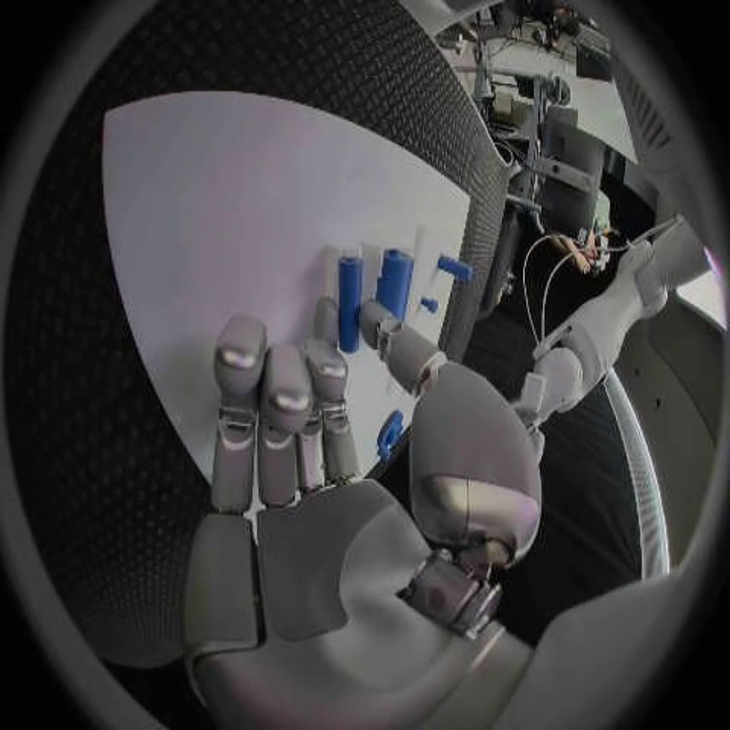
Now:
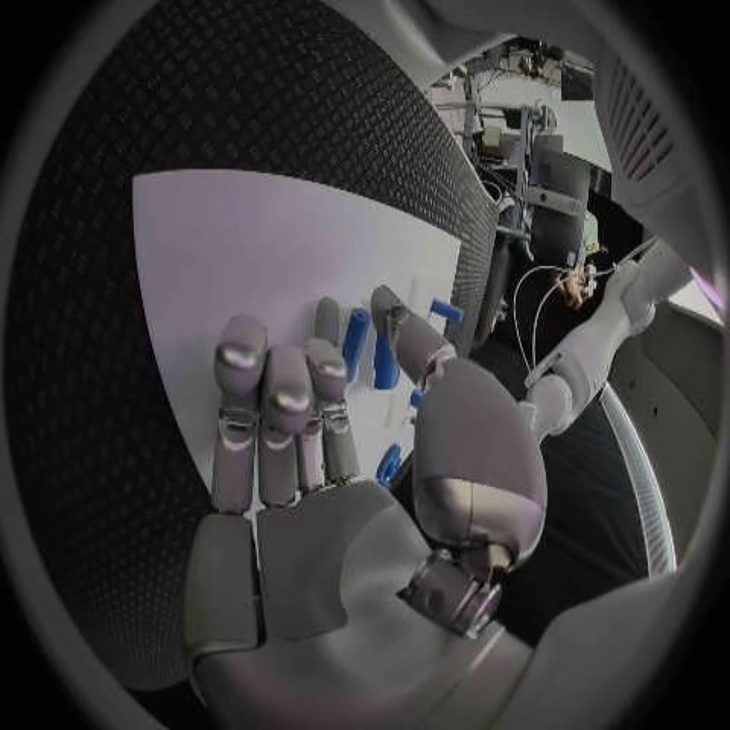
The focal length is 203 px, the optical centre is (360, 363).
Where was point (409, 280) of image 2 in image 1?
[415, 229]
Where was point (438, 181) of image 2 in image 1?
[447, 130]
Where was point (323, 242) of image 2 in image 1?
[315, 172]
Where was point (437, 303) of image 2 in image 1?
[444, 258]
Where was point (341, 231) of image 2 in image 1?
[336, 163]
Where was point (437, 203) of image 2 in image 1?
[445, 151]
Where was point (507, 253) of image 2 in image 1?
[516, 223]
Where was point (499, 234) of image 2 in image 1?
[509, 203]
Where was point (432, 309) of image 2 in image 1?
[439, 265]
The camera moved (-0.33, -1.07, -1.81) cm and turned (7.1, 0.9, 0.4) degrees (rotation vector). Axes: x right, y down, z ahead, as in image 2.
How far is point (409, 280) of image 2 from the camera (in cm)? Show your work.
Match in image 1: (415, 229)
Lens distortion: too large to triangulate
Estimated depth ≈ 20.7 cm
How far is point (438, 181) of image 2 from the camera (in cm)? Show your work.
Match in image 1: (447, 130)
Lens distortion: too large to triangulate
Estimated depth ≈ 19.8 cm
